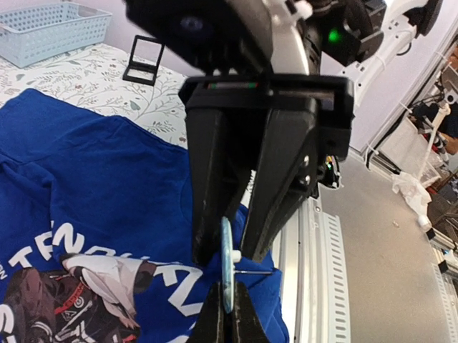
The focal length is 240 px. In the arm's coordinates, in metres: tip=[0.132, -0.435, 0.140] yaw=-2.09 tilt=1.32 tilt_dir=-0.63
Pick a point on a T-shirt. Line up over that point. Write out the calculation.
T-shirt: at (132, 228)
Spot straight below the gripper: (166, 334)
Gap right in the image ≈ -0.050 m
Gap up in the image ≈ 0.100 m
Image right, in the arm's axes = (cos(yaw), sin(yaw)) = (cos(-2.09), sin(-2.09)) = (-0.496, -0.868)
Image up, in the arm's axes = (-sin(yaw), cos(yaw)) = (0.868, -0.496)
Move = gap right × image right + gap up × image up = -0.050 × (-0.496, -0.868) + 0.100 × (0.868, -0.496) = (0.112, -0.006) m
Target = tip + move = (0.132, -0.435) + (0.112, -0.006) = (0.244, -0.441) m
Distance to move = √(0.112² + (-0.006)²) = 0.112 m
Lined up already (within 0.02 m)? 0.112 ≥ 0.02, so no
